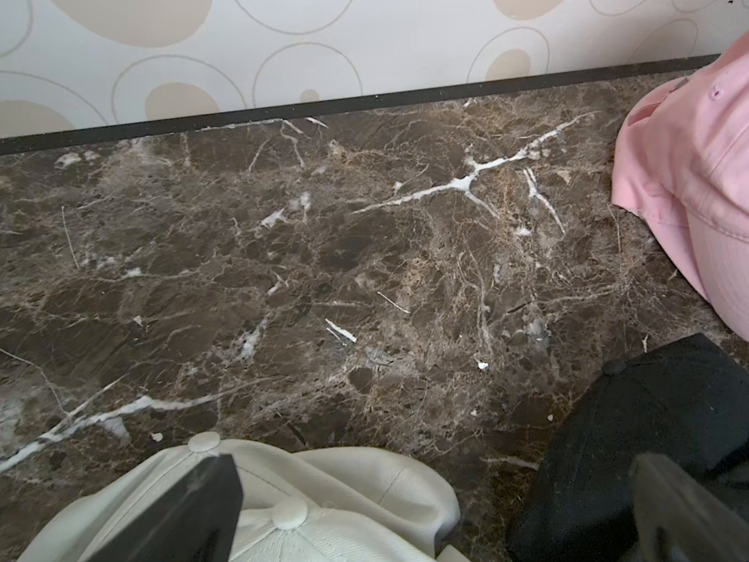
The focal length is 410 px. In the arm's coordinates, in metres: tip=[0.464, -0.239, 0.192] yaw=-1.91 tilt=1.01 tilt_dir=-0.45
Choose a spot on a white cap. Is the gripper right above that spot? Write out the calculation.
White cap: pixel (347, 513)
Going straight down, the gripper lands at: (387, 488)
Error right in the image ≈ -0.020 m
Error up in the image ≈ -0.010 m
Image right, in the arm's axes = (cos(yaw), sin(yaw)) = (cos(-1.91), sin(-1.91)) = (-0.333, -0.943)
Image up, in the arm's axes = (-sin(yaw), cos(yaw)) = (0.943, -0.333)
Move = error right · image right + error up · image up = -0.020 · (-0.333, -0.943) + (-0.010) · (0.943, -0.333) = (-0.003, 0.022) m
Target = tip + move = (0.464, -0.239) + (-0.003, 0.022) = (0.461, -0.217) m
Length of the move = √((-0.003)² + 0.022²) = 0.022 m
Lined up (within 0.02 m)? 0.022 ≥ 0.02, so no
